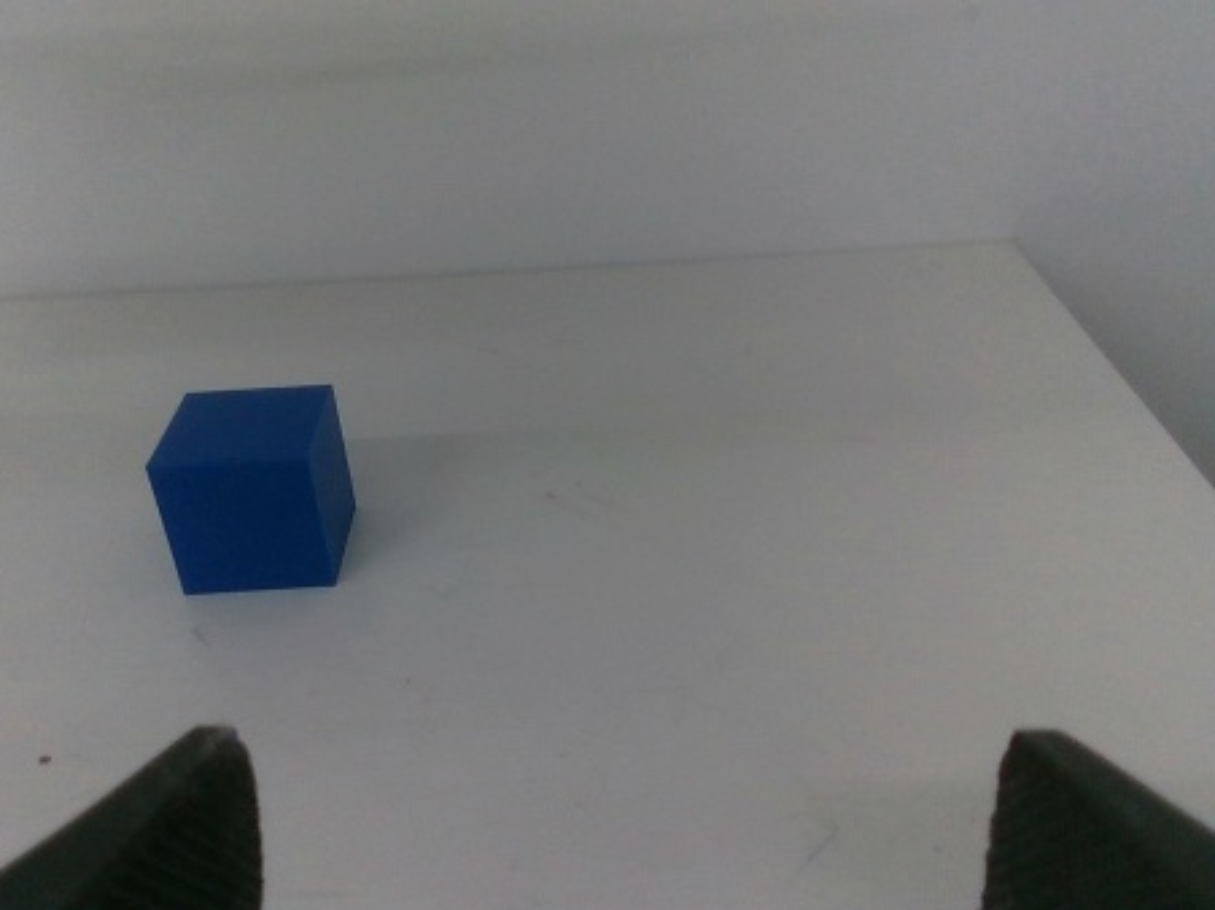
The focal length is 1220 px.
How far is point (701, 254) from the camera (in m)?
0.648
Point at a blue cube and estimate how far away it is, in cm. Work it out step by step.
Position in the image: (249, 461)
Edges: (244, 392), (257, 588)
Apparent size = √((257 − 244)² + (588 − 392)²) = 196 px
Physical size ≈ 6.6 cm
Depth = focal length × physical size / apparent size = 1220 × 6.6 / 196 = 41.1 cm
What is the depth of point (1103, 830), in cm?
9.6
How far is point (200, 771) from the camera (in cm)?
10.2
